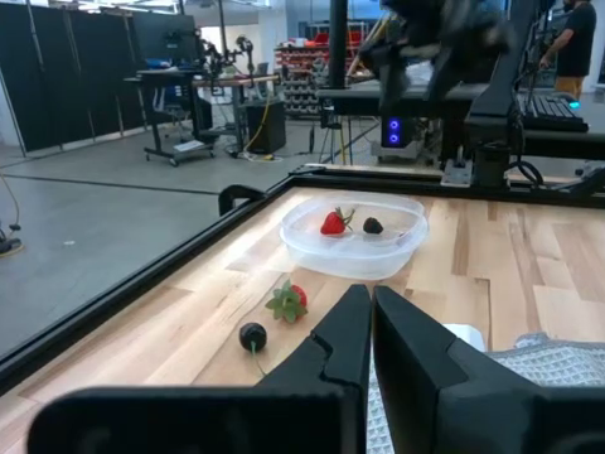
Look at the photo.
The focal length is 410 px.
Operator: Gripper-frame vertical error to the dark berry at [251, 332]?
1. 6 inches up 2. 6 inches down
Robot: 2. 6 inches down
Operator: Is the separation between the strawberry at [288, 303] and the tool tip below 5.3 inches?
1. Yes 2. No
Robot: 2. No
Operator: How far ahead, along the approach direction, is the dark berry at [251, 332] from the gripper fingers?
1. 8 inches 2. 4 inches 3. 17 inches
Robot: 1. 8 inches
Operator: how far left-right is the dark berry at [251, 332] relative to the hand
1. 3 inches left 2. 3 inches right
Robot: 1. 3 inches left
